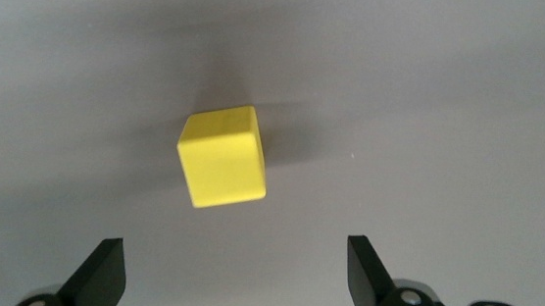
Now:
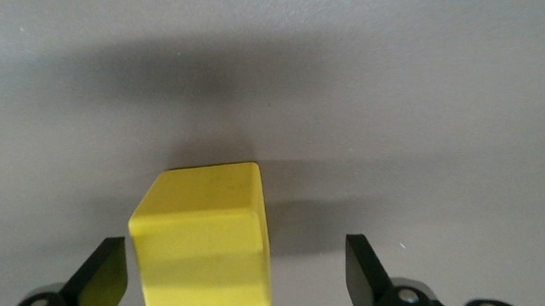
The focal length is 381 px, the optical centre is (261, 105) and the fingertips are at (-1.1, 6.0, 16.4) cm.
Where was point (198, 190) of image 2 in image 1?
[217, 125]
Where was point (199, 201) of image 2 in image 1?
[218, 131]
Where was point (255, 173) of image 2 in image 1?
[252, 112]
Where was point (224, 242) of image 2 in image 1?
[236, 154]
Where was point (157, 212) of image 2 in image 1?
[193, 138]
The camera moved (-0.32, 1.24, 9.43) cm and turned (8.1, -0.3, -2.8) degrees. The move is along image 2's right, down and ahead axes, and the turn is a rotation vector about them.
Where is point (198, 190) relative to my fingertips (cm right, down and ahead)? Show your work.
In image 1: (217, 125)
Lens distortion: small
With the camera's turn undone = (217, 125) rotated by (-8.1, 0.3, 2.8) degrees = (216, 178)
Shift in x = 216 − 198 = 18 px
Pixels from centre = 216 − 261 = -45 px
Depth = (focal length × move right − pixels from centre × move ahead) ÷ shift = (381 × (-0.32) − (-45) × 9.43) ÷ 18 = (-121.92 − (-424.35)) ÷ 18 = 302.43 ÷ 18 = 16.8 cm
Right of the camera = (x − centre x) × depth ÷ focal length = (198 − 261) × 16.8 ÷ 381 = -2.8 cm
Down from the camera = (y − centre y) × depth ÷ focal length = (190 − 105) × 16.8 ÷ 381 = 3.7 cm
From the fingertips = (right, down, depth) − fingertips = (-2.8, 3.7, 16.8) − (-1.1, 6.0, 16.4) = (-1.7, -2.3, 0.4) cm
Between the fingers? no
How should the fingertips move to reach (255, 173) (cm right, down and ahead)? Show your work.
In image 1: (252, 112)
Lens distortion: small
With the camera's turn undone = (252, 112) rotated by (-8.1, 0.3, 2.8) degrees = (252, 166)
Shift in y = 166 − 173 = -7 px, too small to triangulate
Estimated depth ≈ 17.4 cm
Right of the camera = (x − centre x) × depth ÷ focal length = (255 − 261) × 17.4 ÷ 381 = -0.3 cm
Down from the camera = (y − centre y) × depth ÷ focal length = (173 − 105) × 17.4 ÷ 381 = 3.1 cm
From the fingertips = (right, down, depth) − fingertips = (-0.3, 3.1, 17.4) − (-1.1, 6.0, 16.4) = (0.8, -2.9, 1.0) cm
Between the fingers? no
